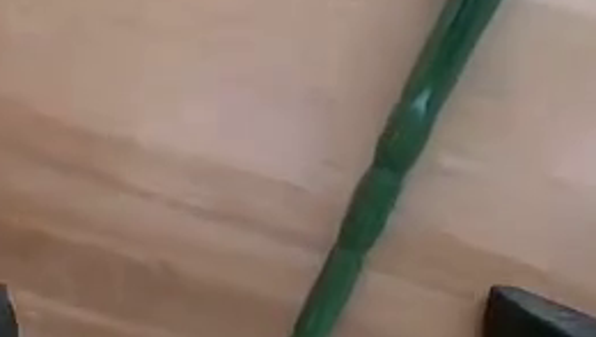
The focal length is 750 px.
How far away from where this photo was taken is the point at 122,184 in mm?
119

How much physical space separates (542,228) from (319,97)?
1.47 inches

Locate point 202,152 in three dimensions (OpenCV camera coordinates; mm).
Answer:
(-15, -3, 118)

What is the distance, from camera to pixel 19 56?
0.396 ft

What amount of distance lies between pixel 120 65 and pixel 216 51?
1.6 centimetres

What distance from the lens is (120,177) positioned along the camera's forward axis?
11.9 centimetres

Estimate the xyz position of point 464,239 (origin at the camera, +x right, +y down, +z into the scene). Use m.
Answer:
(0.024, 0.011, 0.114)

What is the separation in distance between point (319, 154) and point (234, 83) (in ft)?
0.057

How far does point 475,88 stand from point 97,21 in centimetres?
6.0

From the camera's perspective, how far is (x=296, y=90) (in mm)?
116

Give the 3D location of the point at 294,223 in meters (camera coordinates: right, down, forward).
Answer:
(-0.001, 0.009, 0.116)

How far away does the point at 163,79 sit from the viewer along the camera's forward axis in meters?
0.118

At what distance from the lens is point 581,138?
111mm

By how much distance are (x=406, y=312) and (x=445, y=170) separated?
22 millimetres

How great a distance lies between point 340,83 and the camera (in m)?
0.115

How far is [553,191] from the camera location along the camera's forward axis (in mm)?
112

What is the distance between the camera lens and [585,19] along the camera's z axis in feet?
0.364
